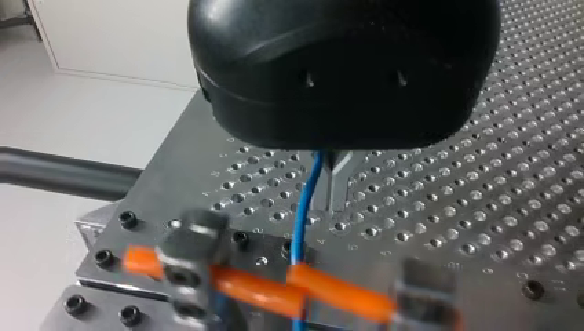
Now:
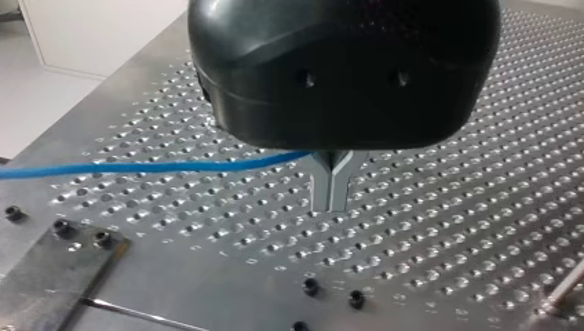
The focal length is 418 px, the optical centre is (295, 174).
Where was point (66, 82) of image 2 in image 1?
[83, 83]
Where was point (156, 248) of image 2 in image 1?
[343, 257]
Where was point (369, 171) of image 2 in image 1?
[529, 156]
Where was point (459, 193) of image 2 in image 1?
out of view
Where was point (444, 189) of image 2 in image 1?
out of view
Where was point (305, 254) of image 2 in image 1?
[505, 253]
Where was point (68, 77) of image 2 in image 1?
[84, 79]
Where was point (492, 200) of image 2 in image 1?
out of view
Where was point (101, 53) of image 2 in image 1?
[118, 51]
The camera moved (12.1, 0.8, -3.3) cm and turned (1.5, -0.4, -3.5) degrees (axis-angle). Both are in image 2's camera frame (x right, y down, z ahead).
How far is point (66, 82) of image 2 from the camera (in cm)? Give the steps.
Same point in image 1: (83, 83)
Lens distortion: small
Without the rotation = (83, 83) rotated by (-1.5, 0.4, 3.5) degrees = (93, 82)
Parallax in x = 93 − 66 = 27 px
Pixels from centre = 93 − 295 = -202 px
Depth = (focal length × move right − pixels from centre × move ahead) / parallax = (418 × 12.1 − (-202) × (-3.3)) / 27 = (5057.8 − 666.6) / 27 = 4391.2 / 27 = 162.6 cm
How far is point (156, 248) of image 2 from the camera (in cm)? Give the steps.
Same point in image 1: (343, 257)
Lens distortion: small
Without the rotation = (343, 257) rotated by (-1.5, 0.4, 3.5) degrees = (341, 271)
Parallax in x = 341 − 156 = 185 px
Pixels from centre = 341 − 295 = 46 px
Depth = (focal length × move right − pixels from centre × move ahead) / parallax = (418 × 12.1 − 46 × (-3.3)) / 185 = (5057.8 − (-151.8)) / 185 = 5209.6 / 185 = 28.2 cm
